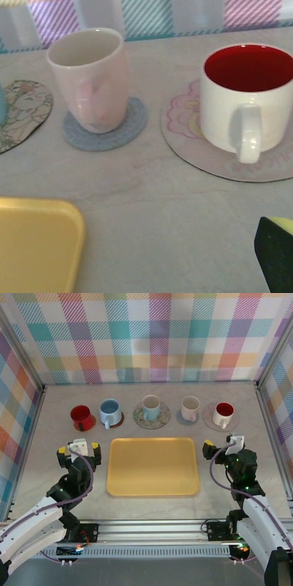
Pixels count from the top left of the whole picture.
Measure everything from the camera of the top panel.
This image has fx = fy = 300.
Prompt: How far forward must the end effector still travel before its fingertips come level with the pink cup at x=90, y=79, in centimetres? A rough figure will do.
Response: ~20 cm

Prompt: Give me the side offset to the yellow tray at x=24, y=245, measured from the fingertips. I need it in centimetres. A rough figure will do.
Response: 8 cm left

Prompt: is the pink cup at x=90, y=79 left of the jaws
Write 1 for yes and 0 for no.
Response: 1

